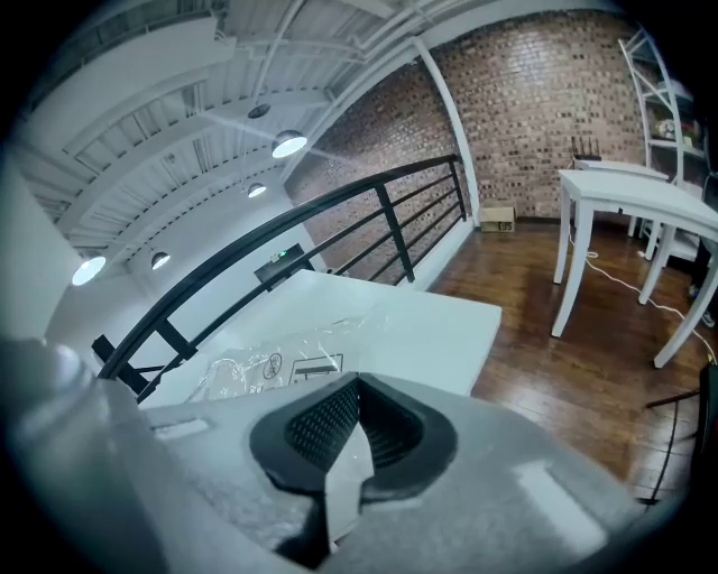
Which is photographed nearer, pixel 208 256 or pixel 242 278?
pixel 208 256

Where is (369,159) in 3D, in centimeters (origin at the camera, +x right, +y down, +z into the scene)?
(15.8, -223.7, 256.0)

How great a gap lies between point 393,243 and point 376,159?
1675 millimetres

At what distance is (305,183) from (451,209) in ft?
13.72

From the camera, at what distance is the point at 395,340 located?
191mm

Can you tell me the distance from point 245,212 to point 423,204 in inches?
199.38

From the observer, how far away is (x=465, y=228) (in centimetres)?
182.2

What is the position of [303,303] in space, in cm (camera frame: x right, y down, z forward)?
(-12.9, 3.6, 37.3)

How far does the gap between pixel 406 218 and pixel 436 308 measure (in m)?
3.04

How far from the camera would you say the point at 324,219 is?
4.79m

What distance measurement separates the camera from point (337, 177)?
3.37m

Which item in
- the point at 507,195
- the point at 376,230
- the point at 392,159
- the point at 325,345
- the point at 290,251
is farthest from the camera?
the point at 290,251

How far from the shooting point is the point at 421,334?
0.18 meters

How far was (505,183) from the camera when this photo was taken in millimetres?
1442

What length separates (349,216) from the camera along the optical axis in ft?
12.96

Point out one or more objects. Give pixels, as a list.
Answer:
- bag (275, 368)

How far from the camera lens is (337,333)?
0.799 ft

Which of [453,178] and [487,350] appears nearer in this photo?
[487,350]
